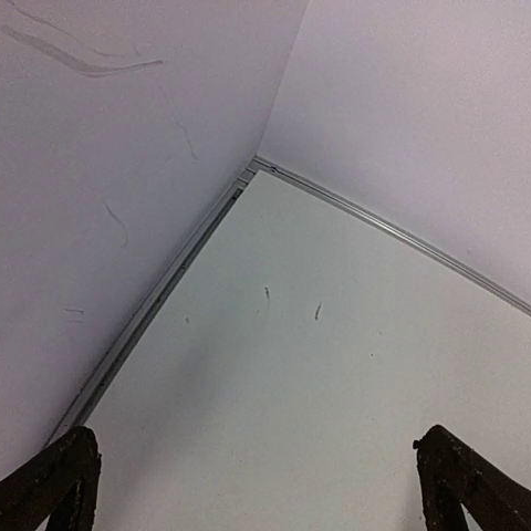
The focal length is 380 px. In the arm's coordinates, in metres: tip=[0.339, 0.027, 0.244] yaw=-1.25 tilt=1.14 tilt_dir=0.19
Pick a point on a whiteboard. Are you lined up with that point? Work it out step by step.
Whiteboard: at (269, 404)
Spot straight below the gripper: (179, 491)
Error right in the picture ≈ 0.080 m
Error up in the picture ≈ 0.091 m
Picture right, in the arm's axes = (cos(yaw), sin(yaw)) = (cos(-1.25), sin(-1.25)) = (0.315, -0.949)
Picture up, in the arm's axes = (-sin(yaw), cos(yaw)) = (0.949, 0.315)
Move = error right × picture right + error up × picture up = 0.080 × (0.315, -0.949) + 0.091 × (0.949, 0.315) = (0.112, -0.047) m
Target = tip + move = (0.339, 0.027) + (0.112, -0.047) = (0.451, -0.020) m
Distance to move = √(0.112² + (-0.047)²) = 0.121 m
Lined up (within 0.02 m)? 0.121 ≥ 0.02, so no
